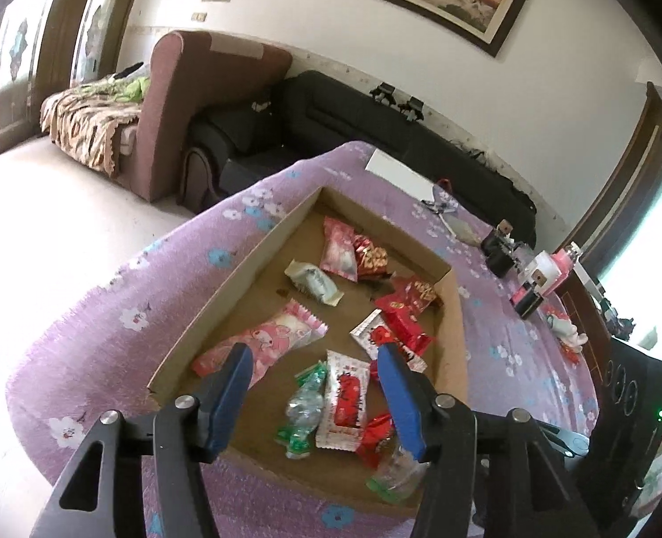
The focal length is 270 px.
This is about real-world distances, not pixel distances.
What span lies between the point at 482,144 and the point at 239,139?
4.737 feet

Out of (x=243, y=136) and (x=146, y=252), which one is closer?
(x=146, y=252)

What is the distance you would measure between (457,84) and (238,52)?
49.69 inches

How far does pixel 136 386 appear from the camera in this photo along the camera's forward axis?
11.9cm

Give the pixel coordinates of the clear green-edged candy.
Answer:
(395, 472)

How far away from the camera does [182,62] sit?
28.88 inches

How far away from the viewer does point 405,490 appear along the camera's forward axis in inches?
5.45

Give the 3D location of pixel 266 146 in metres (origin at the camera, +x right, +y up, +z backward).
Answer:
(-0.324, 0.633, -1.275)

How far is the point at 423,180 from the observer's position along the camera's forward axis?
0.693 meters

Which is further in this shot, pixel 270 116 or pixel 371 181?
pixel 270 116

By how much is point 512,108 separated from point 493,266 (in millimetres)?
1472

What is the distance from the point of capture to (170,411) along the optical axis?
0.061 meters

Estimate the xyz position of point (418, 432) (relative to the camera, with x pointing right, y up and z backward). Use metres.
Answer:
(0.027, -0.049, -0.069)

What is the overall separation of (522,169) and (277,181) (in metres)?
1.810

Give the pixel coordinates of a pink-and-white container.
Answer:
(545, 274)

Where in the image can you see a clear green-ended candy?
(304, 407)

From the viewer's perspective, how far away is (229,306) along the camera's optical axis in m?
0.186

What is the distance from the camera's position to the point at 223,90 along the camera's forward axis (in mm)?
1071

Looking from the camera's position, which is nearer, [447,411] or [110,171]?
[447,411]

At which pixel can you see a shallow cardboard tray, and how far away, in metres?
[235,279], 0.179 metres

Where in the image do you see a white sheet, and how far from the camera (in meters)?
(399, 177), 0.620 meters

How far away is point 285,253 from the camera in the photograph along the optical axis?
263 millimetres
